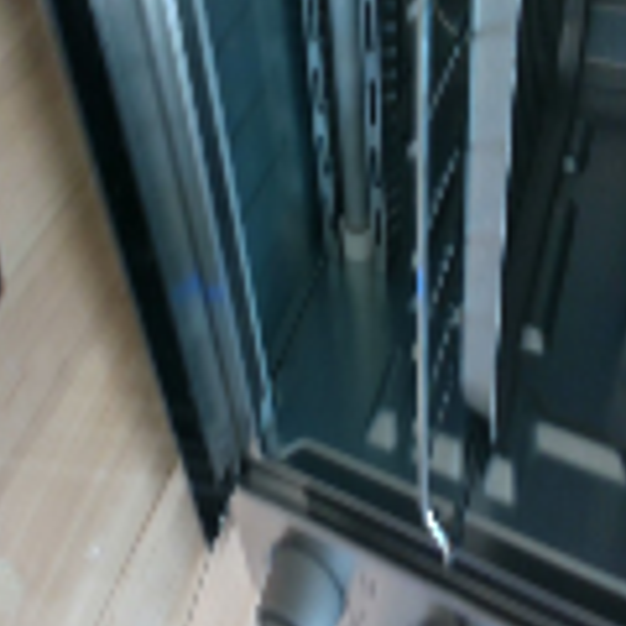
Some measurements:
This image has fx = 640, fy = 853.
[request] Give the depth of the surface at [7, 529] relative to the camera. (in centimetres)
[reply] Around 19.0 centimetres.
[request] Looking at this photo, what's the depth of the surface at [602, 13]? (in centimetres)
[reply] Around 36.0 centimetres.
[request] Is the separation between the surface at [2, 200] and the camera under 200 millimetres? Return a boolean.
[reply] True
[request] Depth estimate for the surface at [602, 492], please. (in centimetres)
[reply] Around 23.9 centimetres.
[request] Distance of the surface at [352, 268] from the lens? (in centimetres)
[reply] Around 31.4 centimetres.
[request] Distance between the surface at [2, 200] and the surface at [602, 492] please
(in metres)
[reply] Around 0.212 metres.
